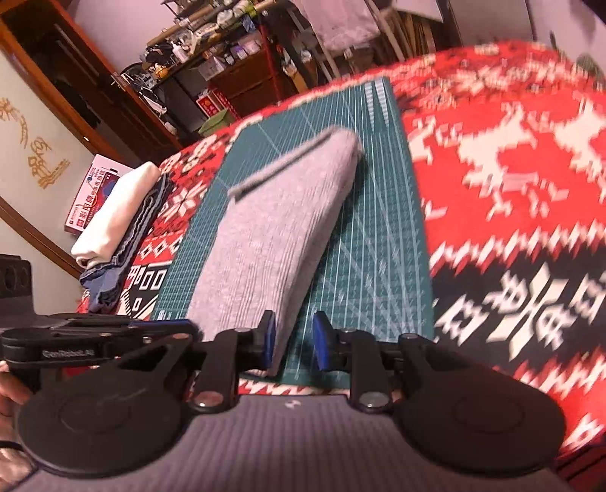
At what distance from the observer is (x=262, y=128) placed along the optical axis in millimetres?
462

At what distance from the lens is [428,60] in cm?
34.9

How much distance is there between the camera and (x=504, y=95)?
219 mm

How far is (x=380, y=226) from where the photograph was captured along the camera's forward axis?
211 mm

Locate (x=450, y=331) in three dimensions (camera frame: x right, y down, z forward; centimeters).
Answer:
(9.3, 4.8, 14.0)

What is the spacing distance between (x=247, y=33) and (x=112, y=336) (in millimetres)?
1832

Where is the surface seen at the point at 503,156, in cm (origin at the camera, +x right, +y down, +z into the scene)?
(18.3, -8.0, 18.2)

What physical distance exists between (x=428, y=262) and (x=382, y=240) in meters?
0.041

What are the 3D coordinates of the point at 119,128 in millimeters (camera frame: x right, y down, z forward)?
(-1779, -1238, 2315)

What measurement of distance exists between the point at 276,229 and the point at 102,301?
12.22 inches

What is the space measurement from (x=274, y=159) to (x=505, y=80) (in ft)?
1.119

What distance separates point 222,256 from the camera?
0.228 m

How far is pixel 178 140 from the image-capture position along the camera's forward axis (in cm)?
204.1

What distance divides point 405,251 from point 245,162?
29.1cm

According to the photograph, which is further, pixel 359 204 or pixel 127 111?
pixel 127 111

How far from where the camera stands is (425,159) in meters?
0.228

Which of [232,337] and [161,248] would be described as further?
[161,248]

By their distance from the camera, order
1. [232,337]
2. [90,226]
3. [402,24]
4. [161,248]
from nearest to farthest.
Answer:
[232,337], [161,248], [90,226], [402,24]

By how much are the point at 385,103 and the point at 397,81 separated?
0.243 feet

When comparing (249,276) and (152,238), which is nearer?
(249,276)

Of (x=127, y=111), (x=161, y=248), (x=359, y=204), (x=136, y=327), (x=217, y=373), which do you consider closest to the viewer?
(x=217, y=373)

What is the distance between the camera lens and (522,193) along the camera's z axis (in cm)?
15.6

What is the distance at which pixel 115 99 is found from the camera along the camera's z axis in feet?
6.231
